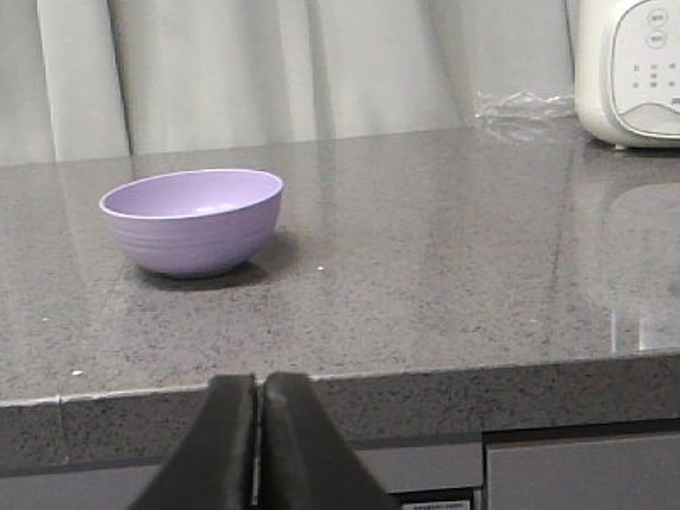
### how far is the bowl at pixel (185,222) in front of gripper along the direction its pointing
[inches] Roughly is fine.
16 inches

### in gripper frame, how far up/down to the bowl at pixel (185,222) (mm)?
Down by 121 millimetres

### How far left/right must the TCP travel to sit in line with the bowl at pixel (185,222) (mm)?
Left by 45 millimetres

